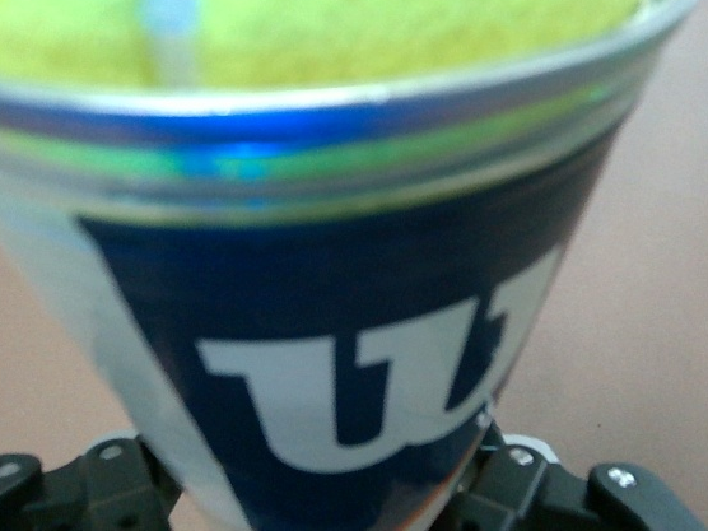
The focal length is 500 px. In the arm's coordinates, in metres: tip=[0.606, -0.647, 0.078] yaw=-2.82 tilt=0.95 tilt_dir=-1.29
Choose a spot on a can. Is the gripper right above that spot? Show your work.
Can: pixel (358, 340)
Spot straight below the gripper: (332, 507)
Gap right in the image ~ 0.006 m
Gap up in the image ~ -0.048 m, after correcting for the viewing angle (in raw pixels, the point is above the landing spot)
Image right, in the arm's axes = (cos(yaw), sin(yaw)) = (cos(-2.82), sin(-2.82)) = (-0.949, -0.316)
Image up, in the arm's axes = (-sin(yaw), cos(yaw)) = (0.316, -0.949)
Move = gap right * image right + gap up * image up = 0.006 * (-0.949, -0.316) + (-0.048) * (0.316, -0.949) = (-0.021, 0.044) m
Goal = tip + move = (0.606, -0.647) + (-0.021, 0.044) = (0.585, -0.603) m
Distance to move = sqrt((-0.021)**2 + 0.044**2) = 0.049 m
Lined up (within 0.02 m)? 0.049 >= 0.02, so no
